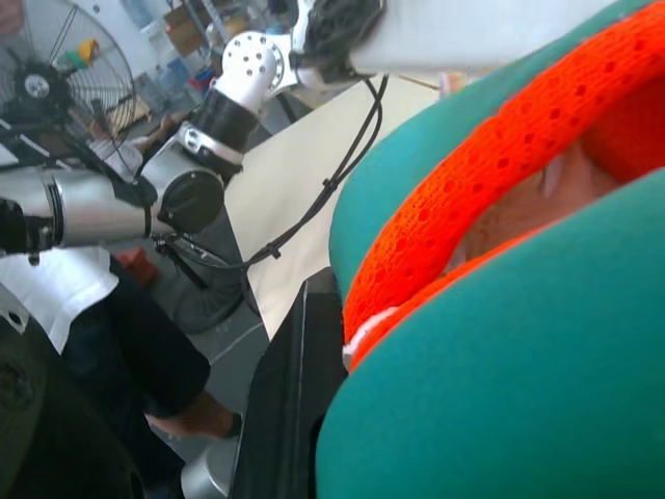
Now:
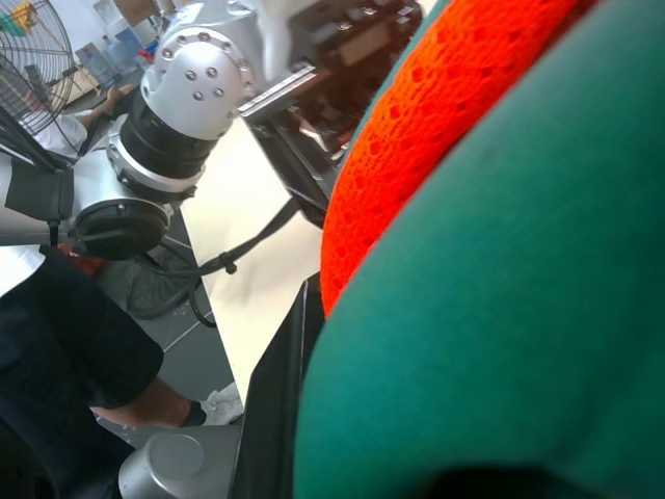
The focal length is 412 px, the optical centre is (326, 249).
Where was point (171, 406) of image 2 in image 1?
[216, 418]
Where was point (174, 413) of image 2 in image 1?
[218, 424]
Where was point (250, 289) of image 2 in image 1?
hidden
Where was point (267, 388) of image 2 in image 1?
on the gripper
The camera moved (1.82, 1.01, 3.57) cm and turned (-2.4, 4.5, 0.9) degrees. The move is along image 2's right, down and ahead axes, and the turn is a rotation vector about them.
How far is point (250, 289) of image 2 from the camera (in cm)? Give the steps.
In image 1: hidden, so can't triangulate
Depth ≈ 33.2 cm
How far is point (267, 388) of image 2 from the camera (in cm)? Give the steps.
In image 1: it moves with the camera, so can't triangulate
Depth ≈ 6.6 cm
